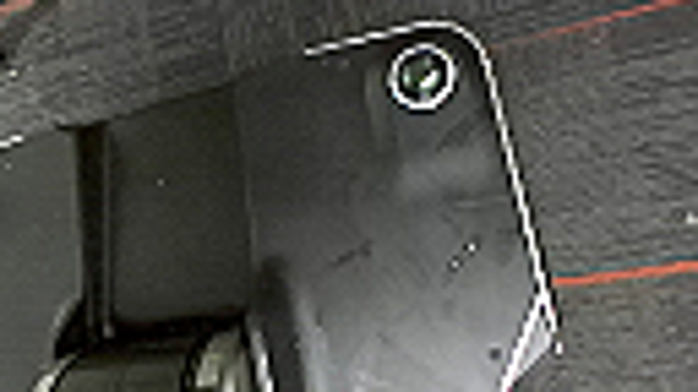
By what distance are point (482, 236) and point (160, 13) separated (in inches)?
24.47

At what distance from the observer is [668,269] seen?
62.0cm

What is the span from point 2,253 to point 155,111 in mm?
225

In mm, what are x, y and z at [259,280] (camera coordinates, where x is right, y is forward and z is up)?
(-80, 414, -75)

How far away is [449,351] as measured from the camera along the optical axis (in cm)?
38.0

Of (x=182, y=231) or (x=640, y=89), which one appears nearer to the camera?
(x=182, y=231)

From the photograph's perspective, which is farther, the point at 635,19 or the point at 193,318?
the point at 635,19

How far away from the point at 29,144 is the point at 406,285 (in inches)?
16.88

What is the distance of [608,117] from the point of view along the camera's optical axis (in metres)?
0.635

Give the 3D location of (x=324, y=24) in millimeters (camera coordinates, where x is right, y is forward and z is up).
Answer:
(-37, 692, 247)

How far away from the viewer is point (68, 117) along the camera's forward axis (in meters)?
0.762

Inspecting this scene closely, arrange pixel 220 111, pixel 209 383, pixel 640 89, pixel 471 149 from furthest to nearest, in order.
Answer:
pixel 640 89 > pixel 220 111 > pixel 471 149 > pixel 209 383

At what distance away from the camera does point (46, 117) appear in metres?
0.765

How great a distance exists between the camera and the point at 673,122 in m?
0.623

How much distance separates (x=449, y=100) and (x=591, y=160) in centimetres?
32.1

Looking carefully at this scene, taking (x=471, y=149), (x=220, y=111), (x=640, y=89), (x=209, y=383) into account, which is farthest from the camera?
(x=640, y=89)

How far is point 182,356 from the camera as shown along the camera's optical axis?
350 millimetres

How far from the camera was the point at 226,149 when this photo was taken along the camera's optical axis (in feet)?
1.585

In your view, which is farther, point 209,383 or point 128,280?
point 128,280

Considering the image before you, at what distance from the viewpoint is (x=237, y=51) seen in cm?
71.4

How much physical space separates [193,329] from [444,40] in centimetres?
34.6

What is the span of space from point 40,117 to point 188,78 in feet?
0.928

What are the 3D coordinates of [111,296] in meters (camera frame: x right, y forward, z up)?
(-0.246, 0.467, -0.105)
